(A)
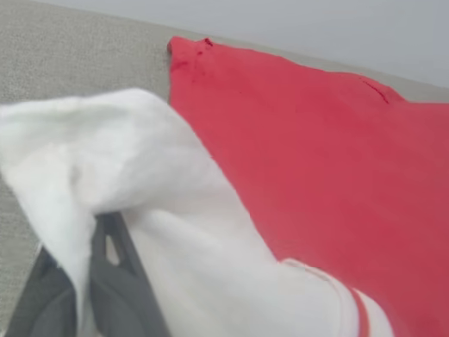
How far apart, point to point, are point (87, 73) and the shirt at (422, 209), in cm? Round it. The segment joining point (87, 73) and the shirt at (422, 209) has a length of 24 cm.
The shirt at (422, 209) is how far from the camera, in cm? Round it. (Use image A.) From the look of it, the shirt at (422, 209) is 31 cm from the camera.
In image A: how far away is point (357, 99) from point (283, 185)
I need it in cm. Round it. A straight line from point (283, 185) to point (357, 99) would be 14 cm long.
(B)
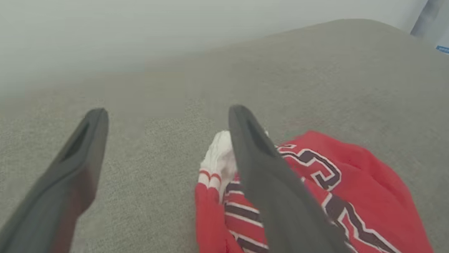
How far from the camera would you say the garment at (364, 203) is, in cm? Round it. In this image, the depth of the garment at (364, 203) is roughly 26 cm.
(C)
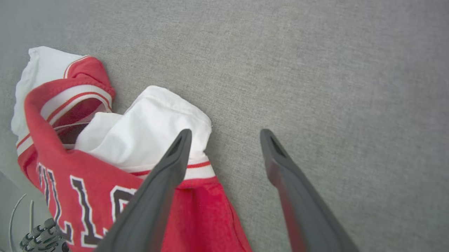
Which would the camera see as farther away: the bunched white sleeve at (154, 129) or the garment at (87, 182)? Of the bunched white sleeve at (154, 129) and the garment at (87, 182), the one farther from the camera is the bunched white sleeve.
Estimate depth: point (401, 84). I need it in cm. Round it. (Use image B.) The photo places point (401, 84) at a depth of 46 cm.
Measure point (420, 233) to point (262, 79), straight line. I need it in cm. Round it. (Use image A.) Taking depth into account, point (420, 233) and point (262, 79) are 16 cm apart.
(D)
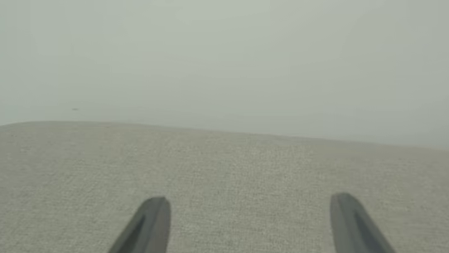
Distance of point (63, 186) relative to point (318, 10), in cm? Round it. The Euclidean distance from point (318, 10) to point (63, 186) measures 41 cm.
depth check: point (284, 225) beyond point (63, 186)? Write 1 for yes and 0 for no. 0
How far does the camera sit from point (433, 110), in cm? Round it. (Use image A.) The range from the camera to point (433, 110) is 41 cm.
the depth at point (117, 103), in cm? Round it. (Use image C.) The distance from the camera to point (117, 103) is 20 cm.
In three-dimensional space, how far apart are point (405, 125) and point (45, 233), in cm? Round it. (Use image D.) Measured point to point, point (405, 125) and point (45, 233) are 53 cm apart.
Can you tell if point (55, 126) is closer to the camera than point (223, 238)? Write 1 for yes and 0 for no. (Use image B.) 0
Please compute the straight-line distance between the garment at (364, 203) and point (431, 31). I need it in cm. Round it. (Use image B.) The garment at (364, 203) and point (431, 31) are 112 cm apart.
